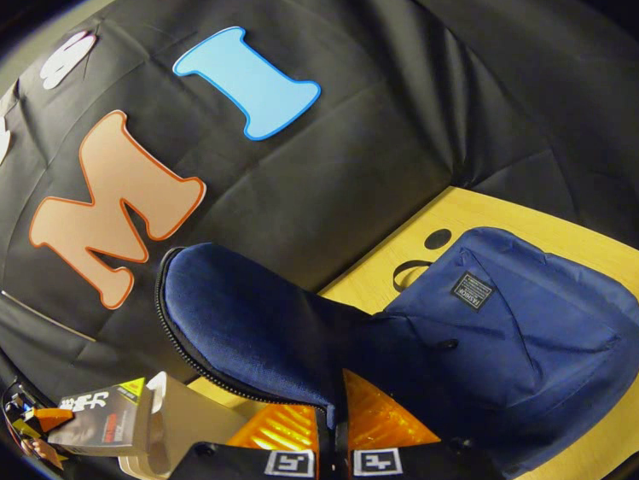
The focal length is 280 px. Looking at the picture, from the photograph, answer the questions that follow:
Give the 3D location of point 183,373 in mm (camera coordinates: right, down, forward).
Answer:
(-421, 447, 665)

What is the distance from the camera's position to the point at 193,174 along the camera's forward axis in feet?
1.563

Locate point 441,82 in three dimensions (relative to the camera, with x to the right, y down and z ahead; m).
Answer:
(0.286, -0.443, 0.516)

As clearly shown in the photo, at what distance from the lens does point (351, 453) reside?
0.196ft

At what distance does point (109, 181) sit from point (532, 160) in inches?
41.12

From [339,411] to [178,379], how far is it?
850mm

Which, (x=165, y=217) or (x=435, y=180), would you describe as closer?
(x=165, y=217)

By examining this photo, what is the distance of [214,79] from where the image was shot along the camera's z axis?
431 millimetres

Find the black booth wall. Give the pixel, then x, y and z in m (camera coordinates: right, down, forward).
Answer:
(386, 115), at (0.138, -0.305, 0.522)

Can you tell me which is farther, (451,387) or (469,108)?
(469,108)

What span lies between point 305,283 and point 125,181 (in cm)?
46.2

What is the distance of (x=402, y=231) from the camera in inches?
23.89

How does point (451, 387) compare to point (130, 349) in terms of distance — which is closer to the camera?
point (451, 387)

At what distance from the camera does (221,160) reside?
483 mm

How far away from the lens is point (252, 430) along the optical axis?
76mm

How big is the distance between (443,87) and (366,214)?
16.41 inches

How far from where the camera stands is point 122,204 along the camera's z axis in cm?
44.5

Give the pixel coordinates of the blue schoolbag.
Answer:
(523,329)

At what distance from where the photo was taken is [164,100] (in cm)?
41.7
